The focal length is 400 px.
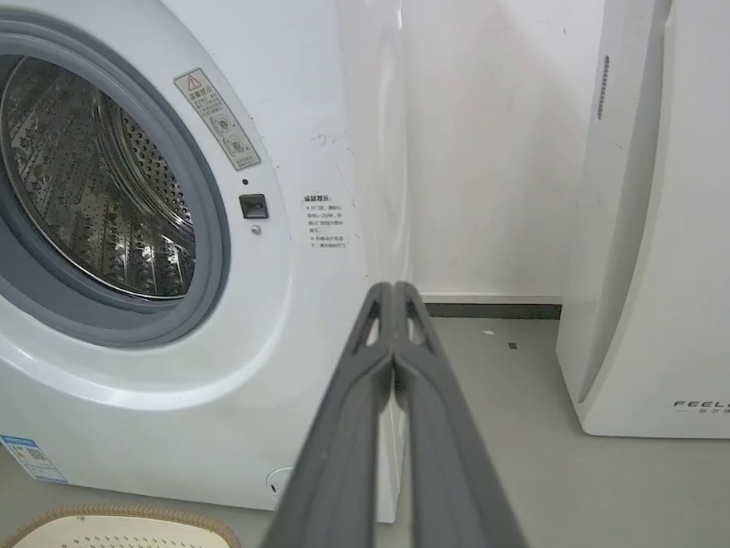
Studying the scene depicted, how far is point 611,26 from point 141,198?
2.616ft

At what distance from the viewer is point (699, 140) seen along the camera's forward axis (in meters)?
0.38

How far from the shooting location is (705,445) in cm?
59.6

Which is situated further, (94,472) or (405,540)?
(94,472)

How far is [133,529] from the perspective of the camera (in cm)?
47.5

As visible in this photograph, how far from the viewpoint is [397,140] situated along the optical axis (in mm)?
581

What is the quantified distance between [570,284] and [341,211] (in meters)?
0.53

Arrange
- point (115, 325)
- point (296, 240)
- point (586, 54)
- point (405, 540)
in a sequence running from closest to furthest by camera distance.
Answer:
point (296, 240) < point (115, 325) < point (405, 540) < point (586, 54)

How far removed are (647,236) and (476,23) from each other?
0.47m

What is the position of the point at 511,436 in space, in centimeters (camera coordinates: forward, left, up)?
(66.7, -25.3, -28.1)

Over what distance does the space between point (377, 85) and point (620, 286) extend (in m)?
0.41

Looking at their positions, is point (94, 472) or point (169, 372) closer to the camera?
point (169, 372)

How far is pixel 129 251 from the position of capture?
0.73m

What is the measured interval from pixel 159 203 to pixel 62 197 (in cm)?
14.6

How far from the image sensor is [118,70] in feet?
1.03

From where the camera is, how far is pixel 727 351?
1.609 ft

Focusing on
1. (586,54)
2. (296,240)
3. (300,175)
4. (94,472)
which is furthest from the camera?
(586,54)

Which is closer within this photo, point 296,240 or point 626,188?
point 296,240

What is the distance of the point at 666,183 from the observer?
40.5 centimetres

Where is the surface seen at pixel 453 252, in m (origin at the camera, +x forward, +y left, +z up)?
(0.885, -0.202, 0.049)

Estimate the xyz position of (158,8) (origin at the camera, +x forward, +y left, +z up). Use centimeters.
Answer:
(28.3, 14.9, 19.1)

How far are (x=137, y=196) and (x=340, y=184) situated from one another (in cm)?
60.1

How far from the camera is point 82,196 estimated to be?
70.5cm
